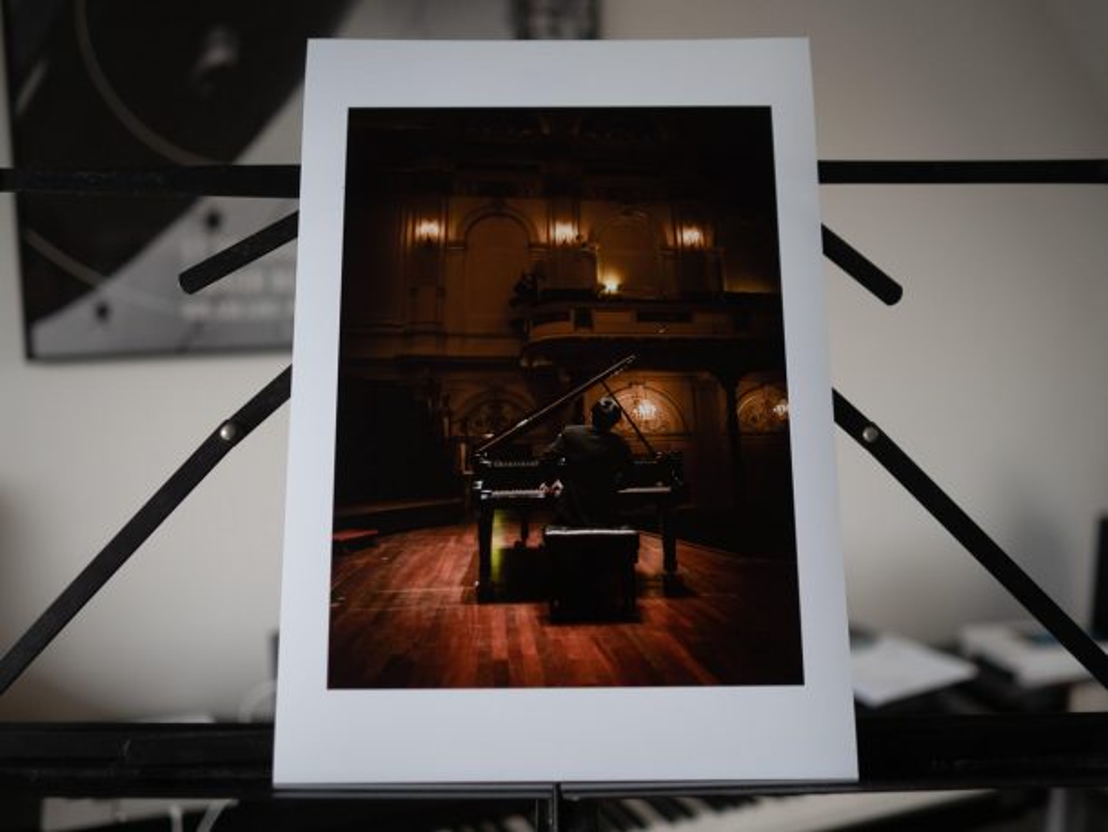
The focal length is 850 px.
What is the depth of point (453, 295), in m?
0.340
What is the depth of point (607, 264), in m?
0.342
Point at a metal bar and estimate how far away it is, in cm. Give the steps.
Position in the image: (965, 173)
Opposite edges: (820, 173), (1107, 173)
Apparent span = 1107 − 820 = 287 px
Physical span ≈ 11.9 cm
Distance from the camera = focal length × physical span ÷ apparent span = 850 × 11.9 ÷ 287 = 35.2 cm
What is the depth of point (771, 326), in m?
0.338
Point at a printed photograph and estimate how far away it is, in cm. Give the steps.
Position in the image: (562, 402)
Opposite edges: (562, 113), (562, 685)
Apparent span = 685 − 113 = 572 px
Physical span ≈ 22.9 cm
Distance from the camera = focal length × physical span ÷ apparent span = 850 × 22.9 ÷ 572 = 34.0 cm
